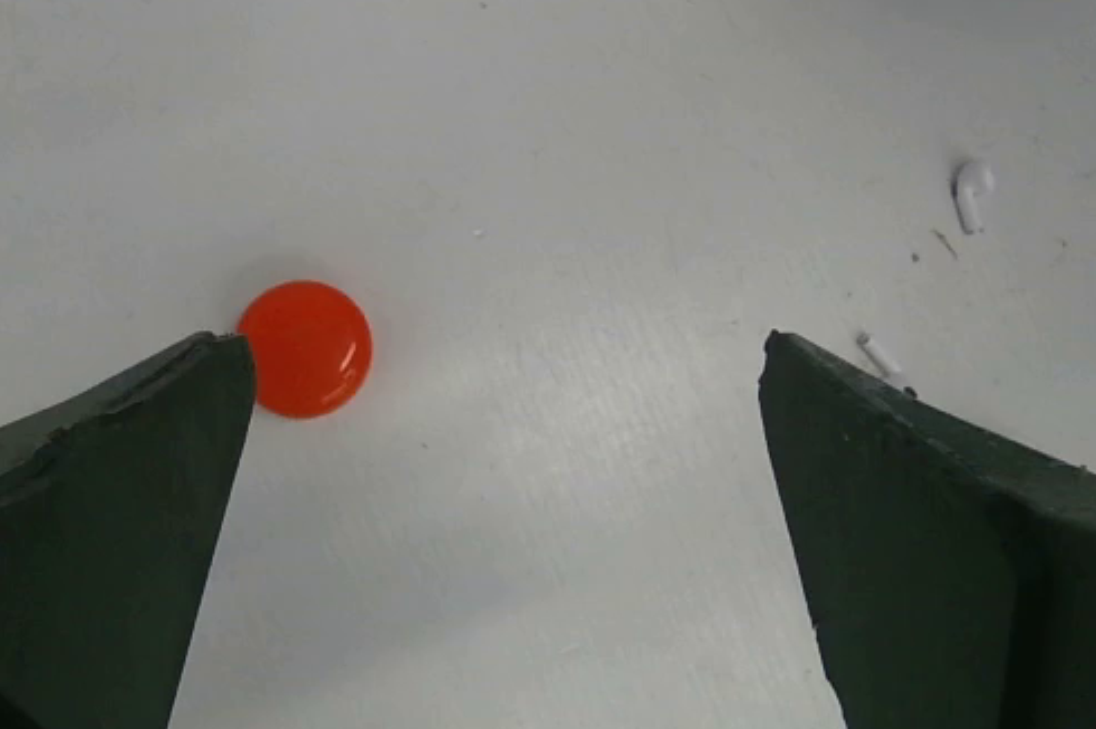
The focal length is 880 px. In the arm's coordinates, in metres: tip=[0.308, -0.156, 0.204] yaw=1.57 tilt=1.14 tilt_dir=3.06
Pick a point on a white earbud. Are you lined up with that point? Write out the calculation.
White earbud: at (974, 184)
Where the gripper would land if lowered straight down: (425, 418)
Error right in the image ≈ 0.234 m
Error up in the image ≈ 0.102 m
Image right, in the arm's axes = (cos(yaw), sin(yaw)) = (cos(1.57), sin(1.57)) = (0.001, 1.000)
Image up, in the arm's axes = (-sin(yaw), cos(yaw)) = (-1.000, 0.001)
Move = error right × image right + error up × image up = 0.234 × (0.001, 1.000) + 0.102 × (-1.000, 0.001) = (-0.102, 0.234) m
New position = tip + move = (0.308, -0.156) + (-0.102, 0.234) = (0.206, 0.078) m
Length of the move = √((-0.102)² + 0.234²) = 0.255 m
Lined up (within 0.02 m)? 0.255 ≥ 0.02, so no
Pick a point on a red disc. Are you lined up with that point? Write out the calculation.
Red disc: at (307, 334)
Where the gripper would land if lowered straight down: (425, 418)
Error right in the image ≈ -0.044 m
Error up in the image ≈ 0.028 m
Image right, in the arm's axes = (cos(yaw), sin(yaw)) = (cos(1.57), sin(1.57)) = (0.001, 1.000)
Image up, in the arm's axes = (-sin(yaw), cos(yaw)) = (-1.000, 0.001)
Move = error right × image right + error up × image up = -0.044 × (0.001, 1.000) + 0.028 × (-1.000, 0.001) = (-0.028, -0.044) m
New position = tip + move = (0.308, -0.156) + (-0.028, -0.044) = (0.280, -0.200) m
Length of the move = √((-0.028)² + (-0.044)²) = 0.052 m
Lined up (within 0.02 m)? 0.052 ≥ 0.02, so no
